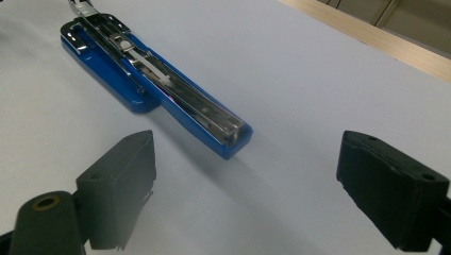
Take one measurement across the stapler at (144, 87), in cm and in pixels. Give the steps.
Actual size ≈ 4.8 cm
Endpoints: (127, 108), (166, 61)
Size in the image = sqrt((166 - 127)^2 + (108 - 61)^2) = 61 px
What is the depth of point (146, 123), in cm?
17.9
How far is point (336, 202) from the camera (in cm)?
15.5
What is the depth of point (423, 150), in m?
0.188
